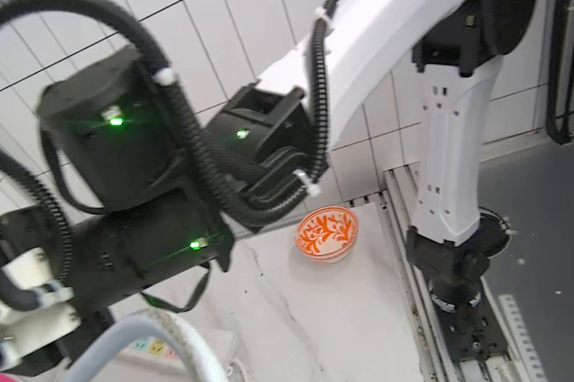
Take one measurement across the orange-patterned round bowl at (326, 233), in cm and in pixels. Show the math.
Real span: about 10.8 cm
Opposite edges: (295, 234), (357, 234)
Span in pixels = 357 - 295 = 62 px
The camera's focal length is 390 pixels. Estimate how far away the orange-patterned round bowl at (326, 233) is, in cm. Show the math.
Distance = focal length * real span / span in pixels = 390 * 10.8 / 62 = 67.9 cm
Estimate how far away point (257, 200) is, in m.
0.23
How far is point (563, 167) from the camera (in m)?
0.64
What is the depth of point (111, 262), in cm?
25.1
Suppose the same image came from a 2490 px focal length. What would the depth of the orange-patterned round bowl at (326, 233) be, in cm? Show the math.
Distance = focal length * real span / span in pixels = 2490 * 10.8 / 62 = 433.7 cm
